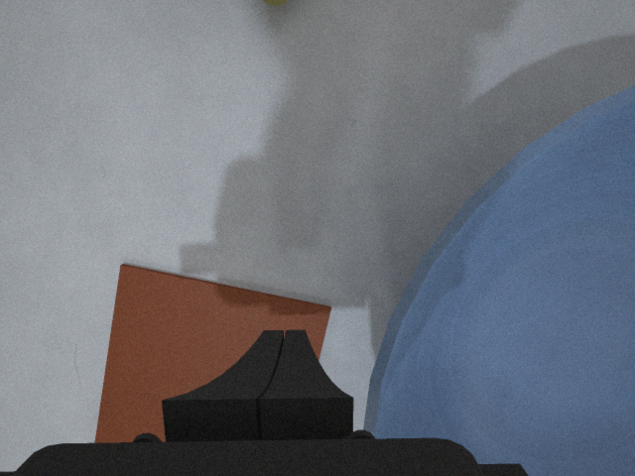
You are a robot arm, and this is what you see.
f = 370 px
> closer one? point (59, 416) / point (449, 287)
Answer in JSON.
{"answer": "point (449, 287)"}
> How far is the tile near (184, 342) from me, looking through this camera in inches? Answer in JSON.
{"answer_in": 5.6}
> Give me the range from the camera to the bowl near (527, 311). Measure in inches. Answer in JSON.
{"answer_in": 5.7}
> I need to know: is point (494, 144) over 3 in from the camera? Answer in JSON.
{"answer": true}
